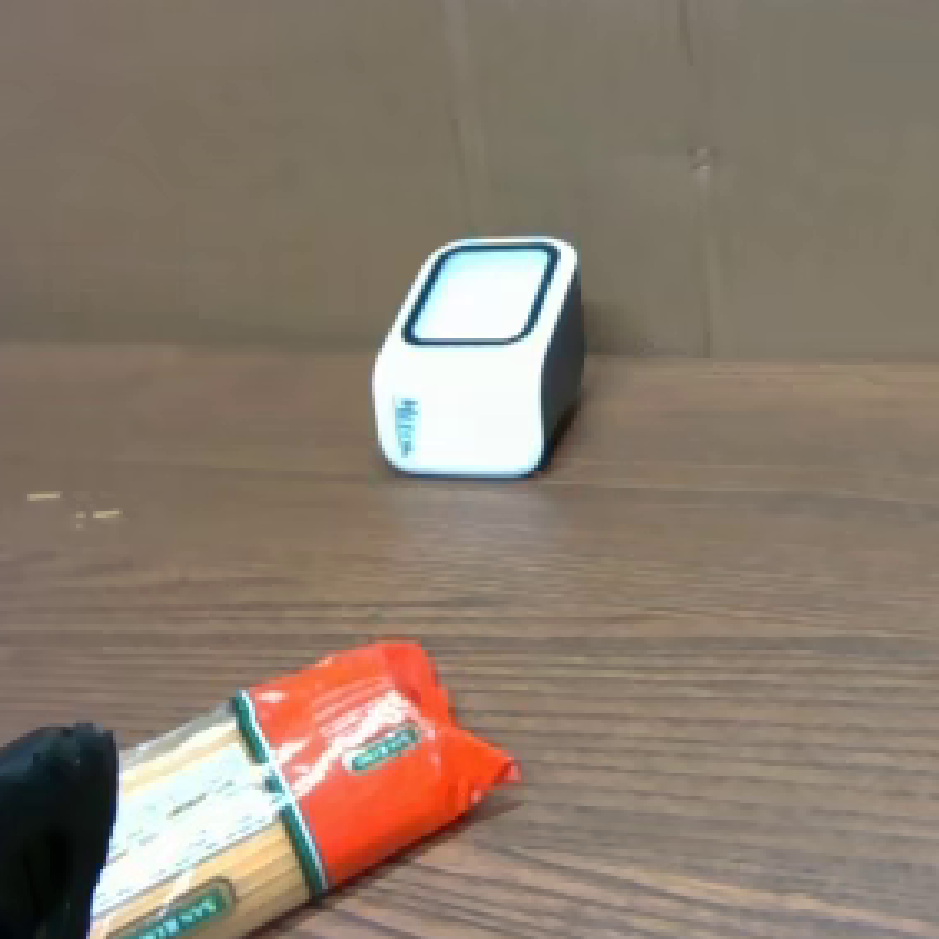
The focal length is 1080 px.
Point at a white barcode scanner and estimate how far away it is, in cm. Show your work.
Position in the image: (476, 386)
Opposite edges: (379, 356), (582, 356)
Apparent size = 582 − 379 = 203 px
Real size ≈ 10.6 cm
Depth = focal length × real size ÷ apparent size = 1080 × 10.6 ÷ 203 = 56.4 cm
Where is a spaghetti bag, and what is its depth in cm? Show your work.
Position in the image: (326, 768)
Opposite edges: (206, 716), (305, 900)
Apparent size = √((305 − 206)² + (900 − 716)²) = 209 px
Real size ≈ 6.5 cm
Depth = focal length × real size ÷ apparent size = 1080 × 6.5 ÷ 209 = 33.6 cm
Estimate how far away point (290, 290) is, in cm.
75.1
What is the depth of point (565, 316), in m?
0.561
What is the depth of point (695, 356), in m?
0.662
